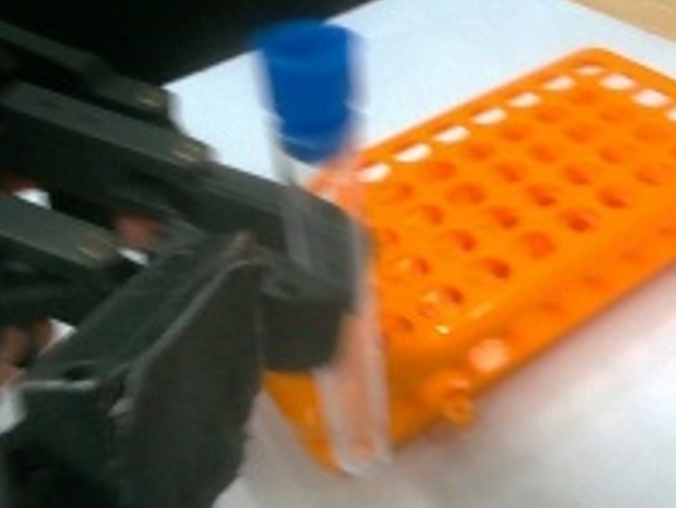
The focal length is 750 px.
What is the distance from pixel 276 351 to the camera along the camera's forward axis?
0.15 metres

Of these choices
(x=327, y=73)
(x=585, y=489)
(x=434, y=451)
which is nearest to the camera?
(x=327, y=73)

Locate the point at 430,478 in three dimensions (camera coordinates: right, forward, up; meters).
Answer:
(0.035, 0.273, -0.082)

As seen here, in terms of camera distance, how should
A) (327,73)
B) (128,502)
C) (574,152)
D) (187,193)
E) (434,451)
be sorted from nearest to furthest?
(128,502), (327,73), (187,193), (434,451), (574,152)

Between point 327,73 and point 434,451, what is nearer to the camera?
point 327,73

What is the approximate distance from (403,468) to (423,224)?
9.8cm

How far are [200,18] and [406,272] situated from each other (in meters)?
0.88

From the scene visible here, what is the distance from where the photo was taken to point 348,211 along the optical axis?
137mm

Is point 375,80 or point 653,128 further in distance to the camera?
point 375,80

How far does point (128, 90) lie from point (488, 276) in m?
0.15

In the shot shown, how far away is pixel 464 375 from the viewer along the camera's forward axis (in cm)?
27.8

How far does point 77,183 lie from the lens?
0.18 metres

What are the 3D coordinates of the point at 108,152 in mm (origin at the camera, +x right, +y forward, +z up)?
(-50, 175, 23)

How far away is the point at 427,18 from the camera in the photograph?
561 millimetres

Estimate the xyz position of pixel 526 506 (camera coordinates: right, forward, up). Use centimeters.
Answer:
(6.6, 25.6, -8.8)

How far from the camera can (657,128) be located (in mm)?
323

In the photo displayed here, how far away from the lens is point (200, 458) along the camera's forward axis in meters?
0.08

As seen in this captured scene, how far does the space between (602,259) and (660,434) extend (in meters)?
0.07

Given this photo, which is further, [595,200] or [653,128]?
[653,128]

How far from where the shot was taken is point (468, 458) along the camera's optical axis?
275 mm

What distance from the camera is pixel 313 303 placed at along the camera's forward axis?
0.14m

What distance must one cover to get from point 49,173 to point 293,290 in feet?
0.24

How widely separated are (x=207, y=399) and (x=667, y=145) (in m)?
0.29
